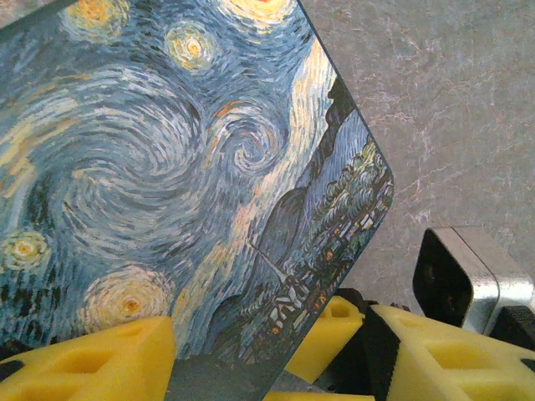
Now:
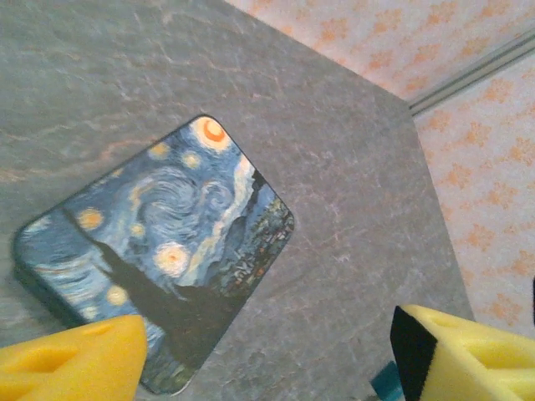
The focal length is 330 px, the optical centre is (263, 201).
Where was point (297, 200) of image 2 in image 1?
[377, 123]
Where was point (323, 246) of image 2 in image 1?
[401, 197]
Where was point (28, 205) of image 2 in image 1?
out of view
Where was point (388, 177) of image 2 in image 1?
[506, 89]
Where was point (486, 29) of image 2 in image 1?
out of view
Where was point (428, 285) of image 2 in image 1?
[517, 245]
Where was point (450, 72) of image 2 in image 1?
out of view
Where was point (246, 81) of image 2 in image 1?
out of view
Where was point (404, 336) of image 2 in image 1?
on the gripper
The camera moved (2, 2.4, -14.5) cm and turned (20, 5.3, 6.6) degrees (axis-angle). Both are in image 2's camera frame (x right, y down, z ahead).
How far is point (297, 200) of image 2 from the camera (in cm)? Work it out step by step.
In image 1: (377, 123)
Lens distortion: small
With the camera's turn undone = (377, 123) rotated by (-20, -5.3, -6.6) degrees = (339, 230)
Shift in x = 339 - 297 = 42 px
Pixels from centre = 339 - 263 = 76 px
Depth = (focal length × move right - pixels from centre × move ahead) / shift = (330 × 2 - 76 × (-14.5)) / 42 = (660 - (-1102)) / 42 = 1762 / 42 = 42.0 cm
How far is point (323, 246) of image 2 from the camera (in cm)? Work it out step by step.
In image 1: (401, 197)
Lens distortion: small
With the camera's turn undone = (401, 197) rotated by (-20, -5.3, -6.6) degrees = (377, 300)
Shift in x = 377 - 323 = 54 px
Pixels from centre = 377 - 263 = 114 px
Depth = (focal length × move right - pixels from centre × move ahead) / shift = (330 × 2 - 114 × (-14.5)) / 54 = (660 - (-1653)) / 54 = 2313 / 54 = 42.8 cm
